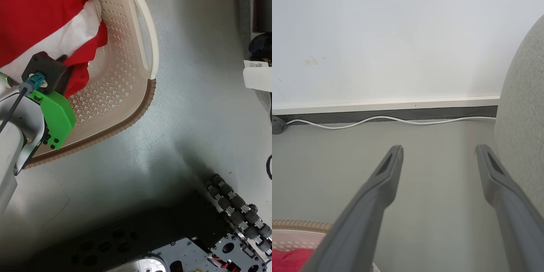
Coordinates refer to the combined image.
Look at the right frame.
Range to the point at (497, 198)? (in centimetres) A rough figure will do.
around 8 cm

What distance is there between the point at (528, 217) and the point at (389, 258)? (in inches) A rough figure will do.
around 12 in

